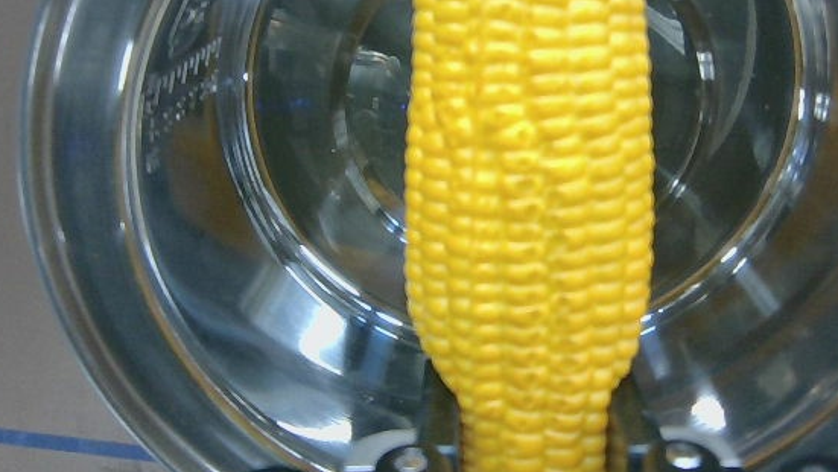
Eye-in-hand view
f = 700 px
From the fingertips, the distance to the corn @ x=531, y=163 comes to 71 mm.
